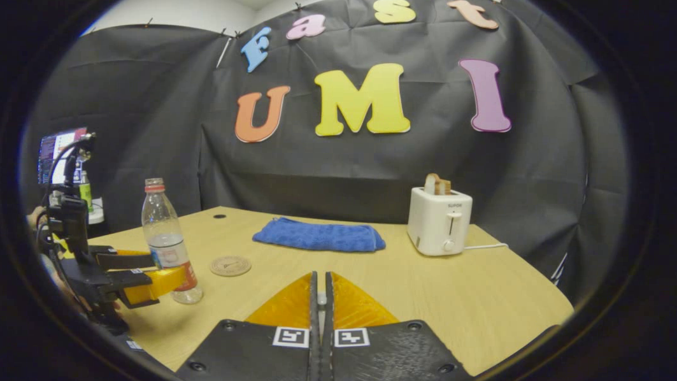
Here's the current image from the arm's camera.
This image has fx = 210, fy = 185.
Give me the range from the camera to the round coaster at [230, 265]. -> 36.1cm.
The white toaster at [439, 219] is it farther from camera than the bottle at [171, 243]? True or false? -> True.
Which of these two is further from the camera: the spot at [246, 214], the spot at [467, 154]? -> The spot at [246, 214].
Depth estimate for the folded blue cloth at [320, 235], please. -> 55.1cm.
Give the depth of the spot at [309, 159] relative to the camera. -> 74.2cm.
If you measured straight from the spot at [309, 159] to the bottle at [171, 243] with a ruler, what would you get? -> 59.7cm.
